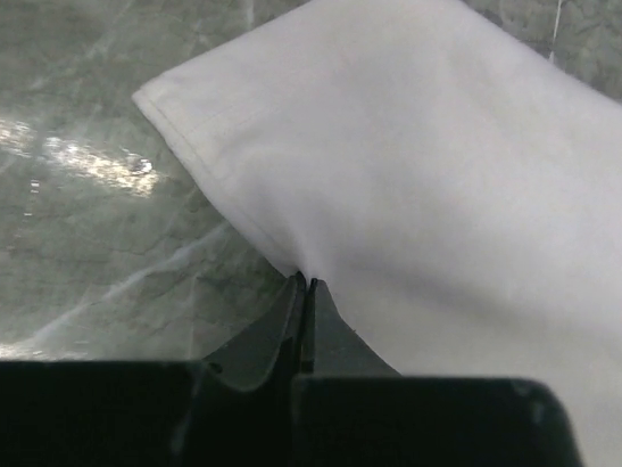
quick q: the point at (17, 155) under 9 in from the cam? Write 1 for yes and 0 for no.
1
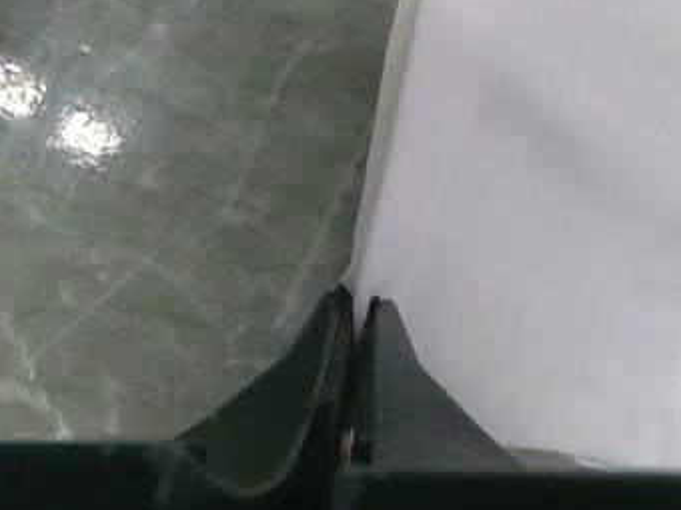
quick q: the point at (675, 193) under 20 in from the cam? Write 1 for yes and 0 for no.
1
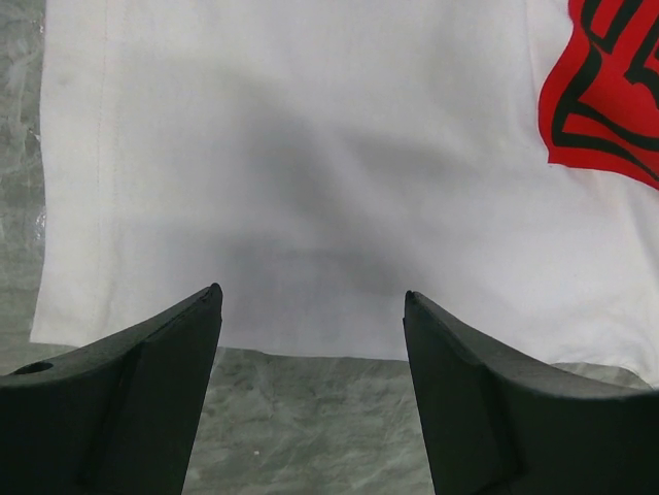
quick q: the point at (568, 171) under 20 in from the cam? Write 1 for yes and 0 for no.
1
